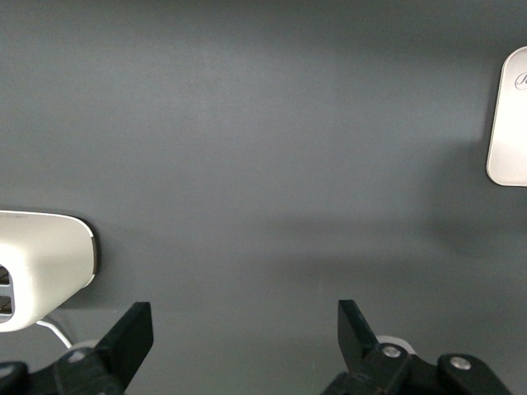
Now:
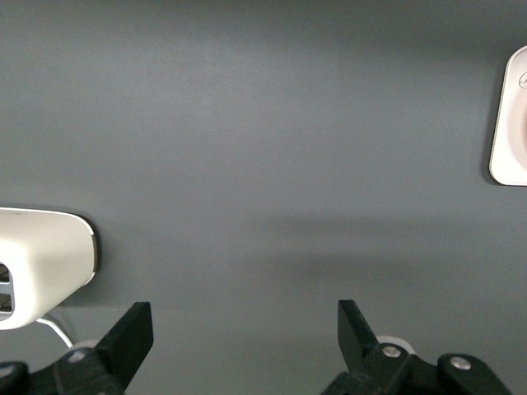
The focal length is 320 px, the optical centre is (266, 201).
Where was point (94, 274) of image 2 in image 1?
[94, 276]
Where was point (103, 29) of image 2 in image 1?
[102, 33]
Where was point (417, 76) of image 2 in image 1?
[414, 78]
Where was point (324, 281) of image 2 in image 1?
[323, 282]
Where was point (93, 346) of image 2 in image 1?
on the gripper
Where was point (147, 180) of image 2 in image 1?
[146, 183]
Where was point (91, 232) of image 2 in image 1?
[91, 234]
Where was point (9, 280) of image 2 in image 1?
[9, 282]
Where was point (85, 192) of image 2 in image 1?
[84, 194]
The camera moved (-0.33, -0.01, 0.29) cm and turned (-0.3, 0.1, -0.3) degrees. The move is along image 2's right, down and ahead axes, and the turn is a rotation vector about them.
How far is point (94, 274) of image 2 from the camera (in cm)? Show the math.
Match in image 1: (94, 276)
Lens distortion: small
Without the rotation = (94, 276) rotated by (0.3, -0.1, 0.3) degrees = (93, 273)
Shift in x = 93 − 94 = -1 px, too small to triangulate
Depth ≈ 58.1 cm
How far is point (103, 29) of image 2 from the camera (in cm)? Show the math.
Match in image 1: (102, 33)
Lens distortion: small
Without the rotation = (102, 33) rotated by (0.3, -0.1, 0.3) degrees = (102, 30)
Shift in x = 102 − 103 = -1 px, too small to triangulate
Depth ≈ 50.2 cm
